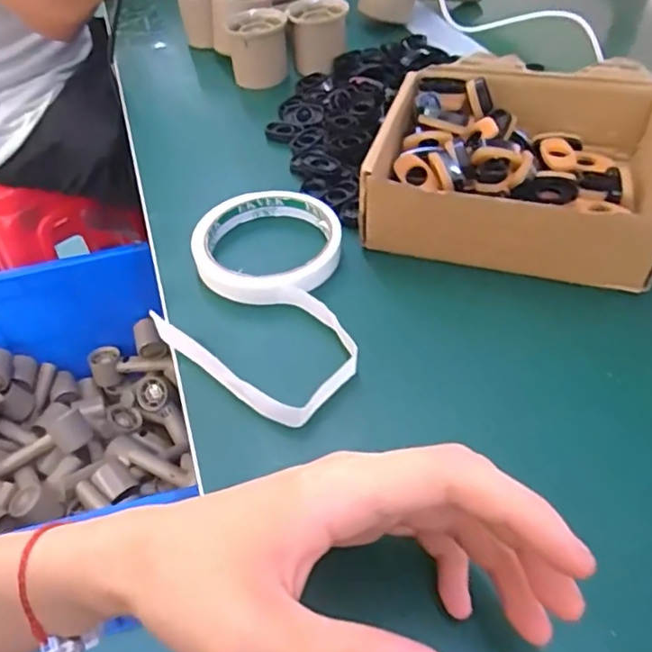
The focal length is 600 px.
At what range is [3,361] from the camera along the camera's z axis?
98.9cm

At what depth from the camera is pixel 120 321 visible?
1063 millimetres

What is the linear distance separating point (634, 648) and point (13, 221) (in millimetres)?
991

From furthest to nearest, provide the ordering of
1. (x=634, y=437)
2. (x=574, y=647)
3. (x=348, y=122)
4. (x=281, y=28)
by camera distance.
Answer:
(x=281, y=28) → (x=348, y=122) → (x=634, y=437) → (x=574, y=647)

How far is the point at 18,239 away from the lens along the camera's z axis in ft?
3.176

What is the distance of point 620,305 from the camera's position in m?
0.338

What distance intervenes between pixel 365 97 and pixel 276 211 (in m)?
0.145

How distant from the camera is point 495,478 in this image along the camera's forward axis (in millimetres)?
181

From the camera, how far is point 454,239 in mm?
347

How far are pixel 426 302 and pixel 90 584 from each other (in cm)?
23.2

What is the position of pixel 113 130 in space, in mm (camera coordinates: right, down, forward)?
(-296, -273, 800)

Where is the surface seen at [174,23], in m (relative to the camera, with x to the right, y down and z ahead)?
(-0.168, -0.334, 0.633)

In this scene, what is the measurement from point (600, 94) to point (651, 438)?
235 mm

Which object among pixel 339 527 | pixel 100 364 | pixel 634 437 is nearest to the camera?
pixel 339 527

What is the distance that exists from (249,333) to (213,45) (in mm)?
374

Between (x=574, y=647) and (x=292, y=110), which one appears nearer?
(x=574, y=647)

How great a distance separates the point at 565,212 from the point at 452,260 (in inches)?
2.70

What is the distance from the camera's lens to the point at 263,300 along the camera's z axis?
34.6 cm

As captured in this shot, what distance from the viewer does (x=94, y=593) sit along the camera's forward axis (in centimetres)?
21.1

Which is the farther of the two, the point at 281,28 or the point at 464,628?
the point at 281,28

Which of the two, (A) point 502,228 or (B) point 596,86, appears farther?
(B) point 596,86

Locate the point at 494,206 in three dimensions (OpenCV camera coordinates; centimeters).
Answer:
(8.9, -6.4, 32.1)

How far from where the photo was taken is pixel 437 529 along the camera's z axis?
8.80 inches
